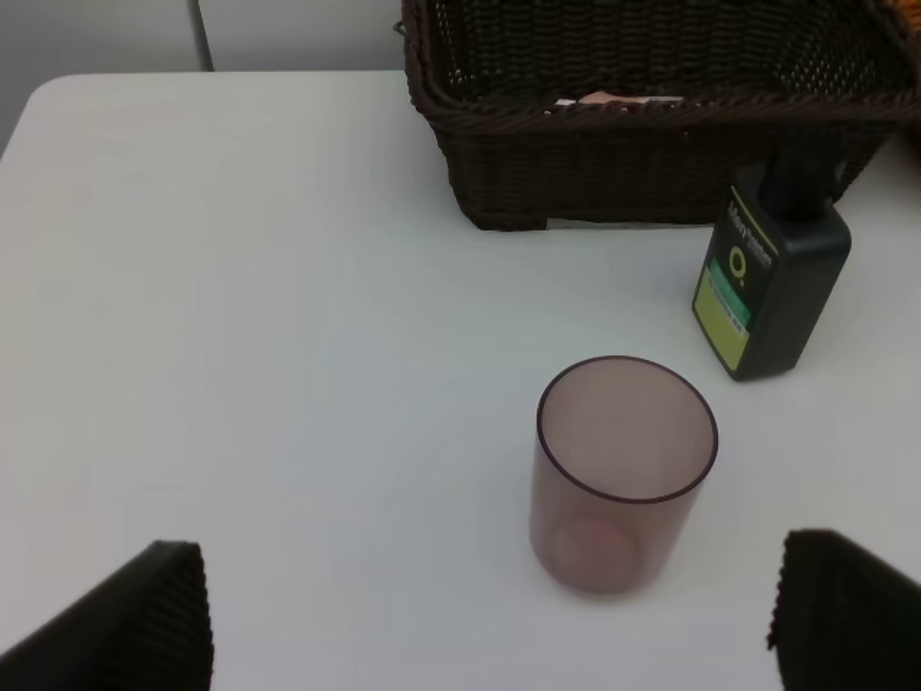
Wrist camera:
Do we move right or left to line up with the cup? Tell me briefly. Right, that's it.
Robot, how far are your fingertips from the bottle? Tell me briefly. About 31.1cm.
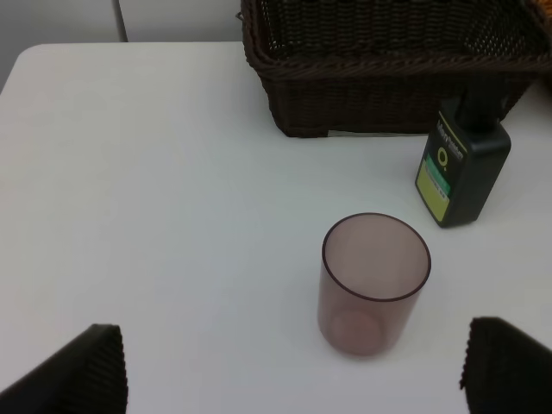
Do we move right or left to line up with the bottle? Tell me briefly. Right, that's it.
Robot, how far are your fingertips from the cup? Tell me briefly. About 26.4cm.
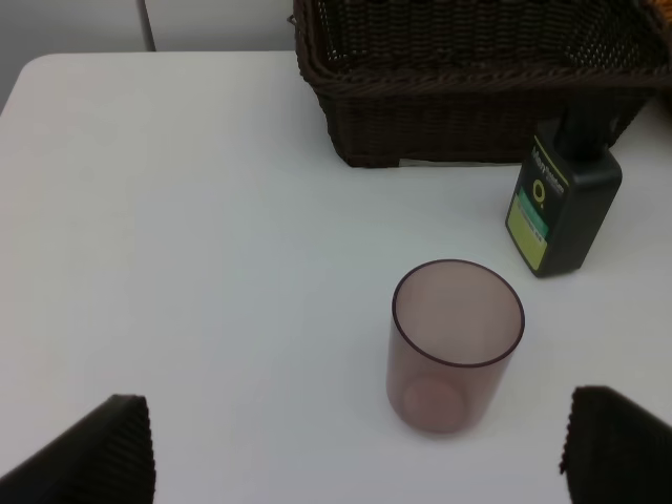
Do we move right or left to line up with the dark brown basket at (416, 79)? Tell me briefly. Right, that's it.
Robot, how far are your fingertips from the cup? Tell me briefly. About 26.4cm.
